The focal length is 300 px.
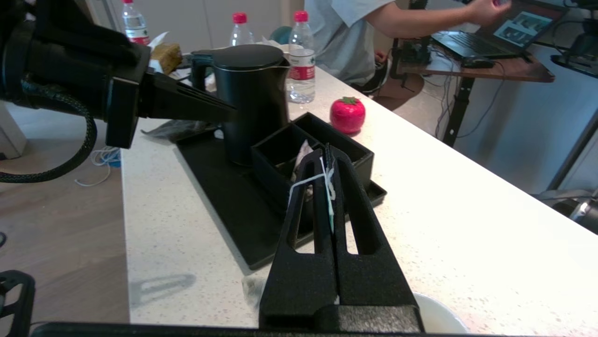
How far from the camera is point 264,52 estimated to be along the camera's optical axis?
1.658 ft

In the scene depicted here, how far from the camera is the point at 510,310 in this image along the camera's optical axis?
336 millimetres

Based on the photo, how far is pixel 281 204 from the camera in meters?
0.47

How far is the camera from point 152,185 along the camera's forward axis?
1.738ft

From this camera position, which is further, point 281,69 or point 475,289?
point 281,69

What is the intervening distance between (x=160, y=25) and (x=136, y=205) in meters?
1.85

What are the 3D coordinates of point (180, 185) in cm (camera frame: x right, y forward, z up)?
(-21.1, 53.0, -2.8)

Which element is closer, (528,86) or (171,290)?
(171,290)

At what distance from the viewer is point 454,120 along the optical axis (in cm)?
137.1

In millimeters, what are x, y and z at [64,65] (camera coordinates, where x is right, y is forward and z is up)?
(-175, 222, 77)

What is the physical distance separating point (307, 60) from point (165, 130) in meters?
0.36

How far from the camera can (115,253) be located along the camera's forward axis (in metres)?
1.46

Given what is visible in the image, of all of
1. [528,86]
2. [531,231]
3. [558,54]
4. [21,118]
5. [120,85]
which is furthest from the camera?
[21,118]

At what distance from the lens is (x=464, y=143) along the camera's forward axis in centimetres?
173.7

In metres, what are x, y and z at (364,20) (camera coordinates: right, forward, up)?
(0.235, 1.088, 0.538)

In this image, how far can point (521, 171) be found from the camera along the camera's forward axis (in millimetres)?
1486

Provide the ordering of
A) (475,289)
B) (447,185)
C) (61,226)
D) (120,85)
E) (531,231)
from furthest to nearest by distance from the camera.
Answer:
1. (61,226)
2. (447,185)
3. (531,231)
4. (475,289)
5. (120,85)

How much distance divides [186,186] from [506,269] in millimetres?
494

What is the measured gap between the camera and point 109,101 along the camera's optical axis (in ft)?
0.76

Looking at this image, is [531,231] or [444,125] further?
[444,125]

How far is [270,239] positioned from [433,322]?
234mm

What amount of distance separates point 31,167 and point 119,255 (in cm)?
121.3

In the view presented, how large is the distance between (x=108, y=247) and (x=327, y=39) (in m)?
1.43
